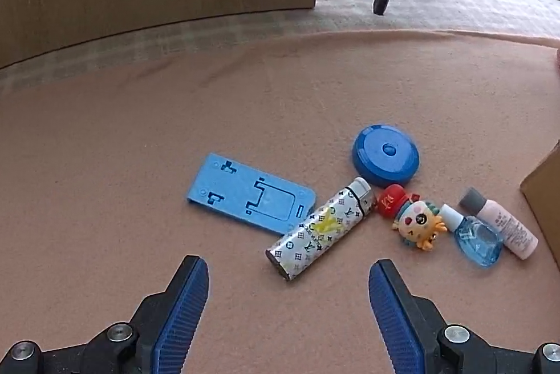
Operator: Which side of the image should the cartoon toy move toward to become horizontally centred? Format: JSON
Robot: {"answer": "left"}
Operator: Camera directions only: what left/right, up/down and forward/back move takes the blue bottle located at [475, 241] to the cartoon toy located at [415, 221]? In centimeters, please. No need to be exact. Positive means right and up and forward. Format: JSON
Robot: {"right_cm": -5, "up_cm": 2, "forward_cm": -1}
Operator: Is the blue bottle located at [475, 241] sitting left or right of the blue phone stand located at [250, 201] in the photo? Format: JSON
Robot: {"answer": "right"}
